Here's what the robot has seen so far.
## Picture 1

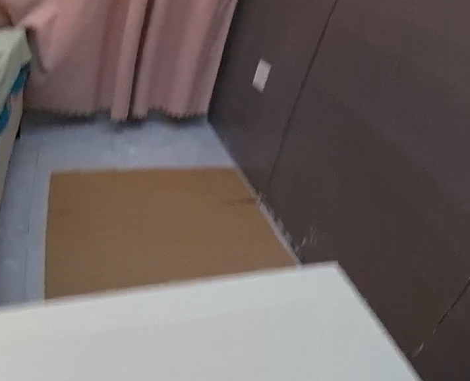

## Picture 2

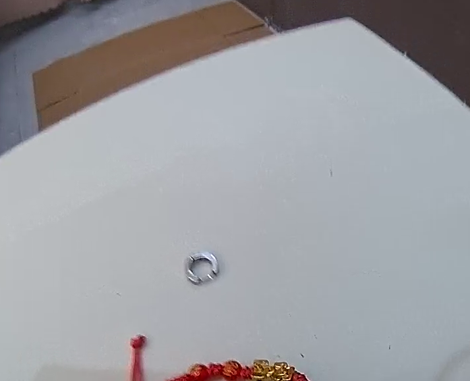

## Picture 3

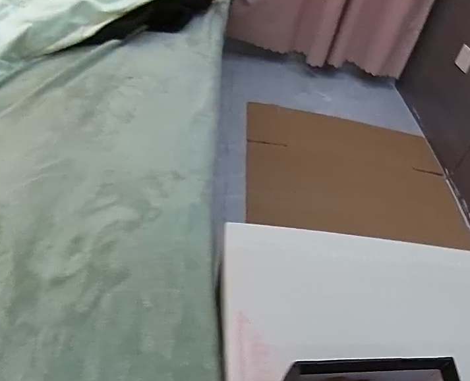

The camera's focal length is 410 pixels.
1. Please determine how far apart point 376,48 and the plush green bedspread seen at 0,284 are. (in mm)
They're about 1633 millimetres apart.
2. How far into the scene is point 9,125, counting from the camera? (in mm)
I'd estimate 416 millimetres.
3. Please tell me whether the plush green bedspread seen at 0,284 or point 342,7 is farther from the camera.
It would be point 342,7.
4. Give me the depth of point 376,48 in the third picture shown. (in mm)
It's about 1560 millimetres away.
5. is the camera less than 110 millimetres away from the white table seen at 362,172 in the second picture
no
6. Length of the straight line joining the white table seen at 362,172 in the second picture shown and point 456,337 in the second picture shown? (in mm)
About 86 millimetres, straight-line.
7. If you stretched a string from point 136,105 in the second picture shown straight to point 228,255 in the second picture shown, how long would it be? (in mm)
Close to 116 millimetres.
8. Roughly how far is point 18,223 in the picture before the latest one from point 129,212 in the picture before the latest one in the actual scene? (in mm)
It comes to 62 millimetres.
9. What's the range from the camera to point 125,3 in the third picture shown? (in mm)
Point 125,3 in the third picture shown sits about 601 millimetres away.
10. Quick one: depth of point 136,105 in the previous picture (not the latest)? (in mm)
Its depth is about 229 millimetres.
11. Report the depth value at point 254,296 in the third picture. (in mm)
Somewhere near 282 millimetres.
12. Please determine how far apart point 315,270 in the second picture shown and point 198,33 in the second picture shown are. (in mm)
Looks like 1121 millimetres.
